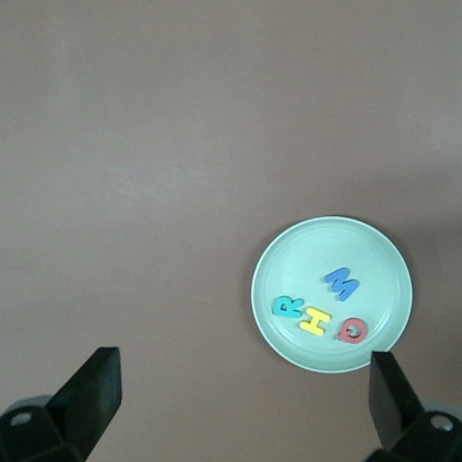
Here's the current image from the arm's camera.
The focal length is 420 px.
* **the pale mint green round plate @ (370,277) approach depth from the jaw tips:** 37.7 centimeters
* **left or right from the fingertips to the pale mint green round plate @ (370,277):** right
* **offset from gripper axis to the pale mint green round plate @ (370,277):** right 13.5 centimeters; down 5.6 centimeters
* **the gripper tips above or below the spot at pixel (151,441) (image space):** above
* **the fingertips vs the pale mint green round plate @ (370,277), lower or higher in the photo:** lower
